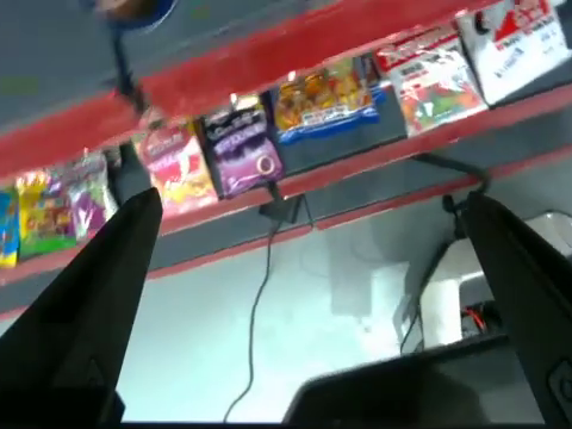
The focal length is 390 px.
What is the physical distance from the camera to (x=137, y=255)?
10.6 centimetres

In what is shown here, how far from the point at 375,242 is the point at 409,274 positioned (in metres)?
0.136

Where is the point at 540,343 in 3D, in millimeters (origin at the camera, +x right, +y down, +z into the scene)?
(60, 30, 91)

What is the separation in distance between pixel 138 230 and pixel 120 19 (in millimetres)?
192

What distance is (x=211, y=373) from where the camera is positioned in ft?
4.113

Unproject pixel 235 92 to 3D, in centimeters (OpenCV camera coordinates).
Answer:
(-3.5, -8.4, 26.9)

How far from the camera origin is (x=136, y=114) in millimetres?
272

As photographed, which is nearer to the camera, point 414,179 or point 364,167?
point 364,167

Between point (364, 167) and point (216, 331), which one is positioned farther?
point (216, 331)

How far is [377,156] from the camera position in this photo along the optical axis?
64.8 centimetres

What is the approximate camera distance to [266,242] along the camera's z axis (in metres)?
1.112

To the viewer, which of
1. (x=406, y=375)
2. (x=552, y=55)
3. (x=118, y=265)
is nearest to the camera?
(x=118, y=265)

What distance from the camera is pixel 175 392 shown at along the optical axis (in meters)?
1.270

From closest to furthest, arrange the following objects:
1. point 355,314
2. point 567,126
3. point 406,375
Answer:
point 406,375, point 567,126, point 355,314

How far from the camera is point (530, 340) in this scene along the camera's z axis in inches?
3.72

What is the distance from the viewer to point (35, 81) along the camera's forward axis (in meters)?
0.273

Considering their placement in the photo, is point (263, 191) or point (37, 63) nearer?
point (37, 63)

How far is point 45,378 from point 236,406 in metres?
1.327

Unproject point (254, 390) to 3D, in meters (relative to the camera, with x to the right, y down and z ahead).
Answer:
(-0.100, 0.564, 1.239)

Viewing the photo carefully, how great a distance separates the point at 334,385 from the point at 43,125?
0.277m

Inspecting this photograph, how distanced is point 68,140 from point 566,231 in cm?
97.4

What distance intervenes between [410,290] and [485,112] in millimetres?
674

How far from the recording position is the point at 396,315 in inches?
46.15
